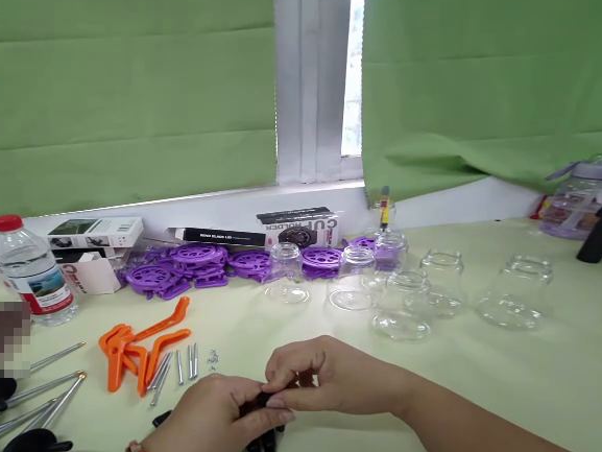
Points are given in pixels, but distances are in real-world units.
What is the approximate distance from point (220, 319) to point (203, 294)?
0.082 meters

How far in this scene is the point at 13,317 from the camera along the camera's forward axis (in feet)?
1.363

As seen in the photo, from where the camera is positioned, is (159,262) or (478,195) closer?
(159,262)

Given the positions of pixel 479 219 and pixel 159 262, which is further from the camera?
pixel 479 219

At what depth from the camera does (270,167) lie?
67.1cm

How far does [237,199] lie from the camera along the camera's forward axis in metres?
0.662

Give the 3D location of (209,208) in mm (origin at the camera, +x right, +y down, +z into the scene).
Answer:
(-182, -45, 641)

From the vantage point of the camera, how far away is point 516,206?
87.5cm

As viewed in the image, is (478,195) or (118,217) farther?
(478,195)

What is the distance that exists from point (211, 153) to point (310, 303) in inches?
15.55

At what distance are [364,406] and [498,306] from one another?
0.991ft

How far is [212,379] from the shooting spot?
277 millimetres

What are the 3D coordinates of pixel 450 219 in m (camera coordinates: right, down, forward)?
(0.330, -0.019, 0.848)

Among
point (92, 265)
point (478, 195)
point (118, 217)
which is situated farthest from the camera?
point (478, 195)

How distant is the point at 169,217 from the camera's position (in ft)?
2.027

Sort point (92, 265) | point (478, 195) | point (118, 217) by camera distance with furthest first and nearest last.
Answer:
1. point (478, 195)
2. point (118, 217)
3. point (92, 265)

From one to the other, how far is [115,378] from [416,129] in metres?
0.749

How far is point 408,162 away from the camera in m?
0.743

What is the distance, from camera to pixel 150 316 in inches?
18.72

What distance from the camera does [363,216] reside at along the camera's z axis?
2.429 feet

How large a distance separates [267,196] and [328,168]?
0.577 feet

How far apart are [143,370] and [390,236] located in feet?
1.785

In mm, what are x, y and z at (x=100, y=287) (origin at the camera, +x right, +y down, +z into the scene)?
(-341, 140, 515)
